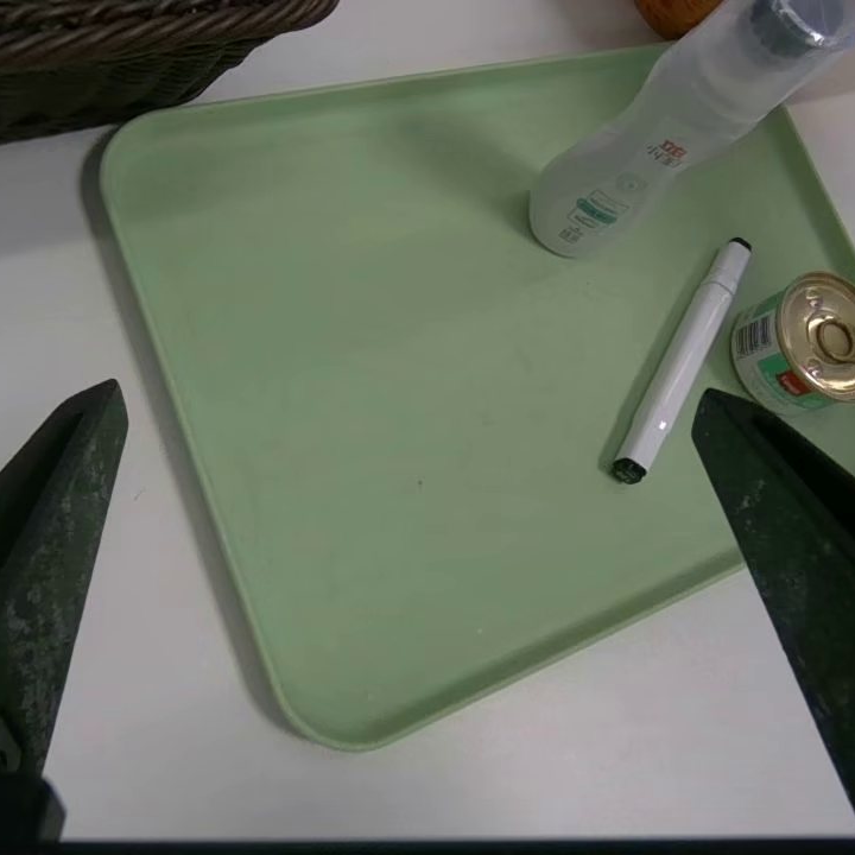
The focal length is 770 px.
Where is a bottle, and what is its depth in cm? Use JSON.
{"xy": [762, 43], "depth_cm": 24.4}
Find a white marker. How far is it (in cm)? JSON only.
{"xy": [695, 336], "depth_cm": 36.7}
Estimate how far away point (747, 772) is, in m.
0.332
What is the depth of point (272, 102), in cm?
34.3
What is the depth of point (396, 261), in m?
0.346
